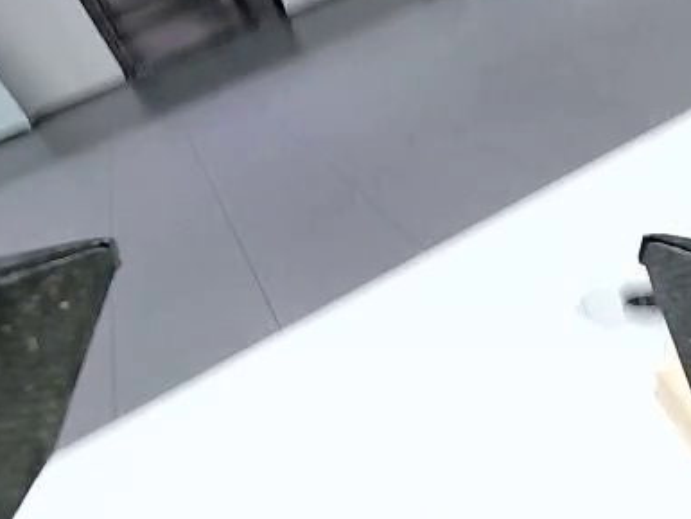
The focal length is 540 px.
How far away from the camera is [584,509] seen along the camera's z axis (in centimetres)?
24.2

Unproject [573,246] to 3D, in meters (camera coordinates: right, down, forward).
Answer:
(0.169, -0.009, 0.385)

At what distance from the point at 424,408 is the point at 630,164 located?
0.28 metres

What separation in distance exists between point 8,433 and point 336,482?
0.853ft

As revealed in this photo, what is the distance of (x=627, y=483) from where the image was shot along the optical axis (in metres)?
0.24

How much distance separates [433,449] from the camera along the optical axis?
30.1cm

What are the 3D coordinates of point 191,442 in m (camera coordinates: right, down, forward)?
(-0.101, 0.121, 0.382)

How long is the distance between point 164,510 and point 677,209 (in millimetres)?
397

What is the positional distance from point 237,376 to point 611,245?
290 mm

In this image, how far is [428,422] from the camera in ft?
1.04

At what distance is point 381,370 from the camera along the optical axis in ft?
1.20

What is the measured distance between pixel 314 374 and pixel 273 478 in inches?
2.99

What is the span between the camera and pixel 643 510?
0.23 meters

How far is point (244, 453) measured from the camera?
0.36 m

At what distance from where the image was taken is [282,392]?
0.39m

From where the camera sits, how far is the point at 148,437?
1.325 feet

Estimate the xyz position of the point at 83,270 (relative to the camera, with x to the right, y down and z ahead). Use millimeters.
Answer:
(-40, 2, 91)

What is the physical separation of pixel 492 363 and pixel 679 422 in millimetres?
109
